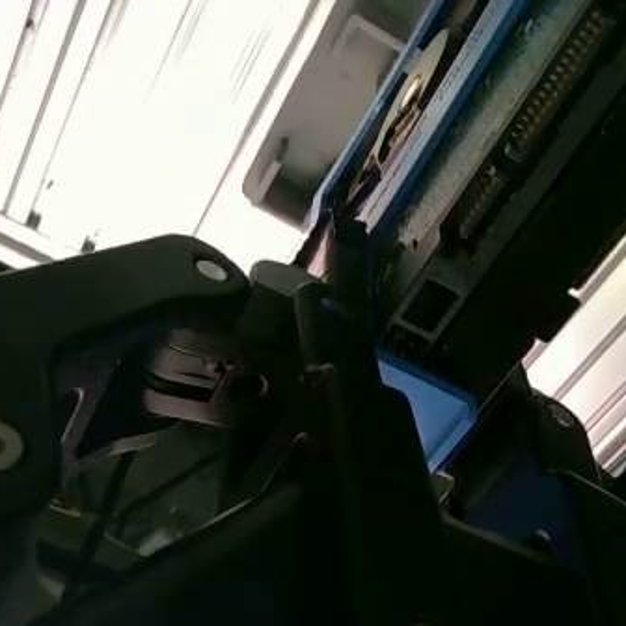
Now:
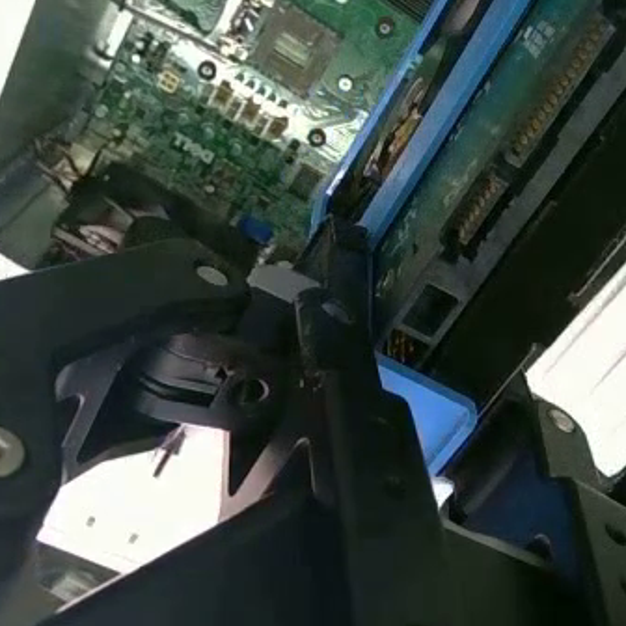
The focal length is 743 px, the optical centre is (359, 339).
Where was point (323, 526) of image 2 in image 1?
on the gripper
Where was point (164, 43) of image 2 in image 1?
out of view
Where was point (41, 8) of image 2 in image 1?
out of view
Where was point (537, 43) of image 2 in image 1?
moved
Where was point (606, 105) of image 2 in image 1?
moved
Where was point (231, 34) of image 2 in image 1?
out of view
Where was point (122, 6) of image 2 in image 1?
out of view
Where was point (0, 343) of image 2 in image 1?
on the gripper
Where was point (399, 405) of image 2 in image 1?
on the gripper
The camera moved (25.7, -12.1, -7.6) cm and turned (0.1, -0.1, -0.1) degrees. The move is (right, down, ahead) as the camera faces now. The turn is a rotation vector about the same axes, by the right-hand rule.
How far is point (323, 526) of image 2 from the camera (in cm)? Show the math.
Same point in image 1: it moves with the camera, so can't triangulate
Depth ≈ 7.7 cm
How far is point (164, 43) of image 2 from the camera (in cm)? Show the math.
Same point in image 1: out of view, so can't triangulate
Depth ≈ 41.9 cm
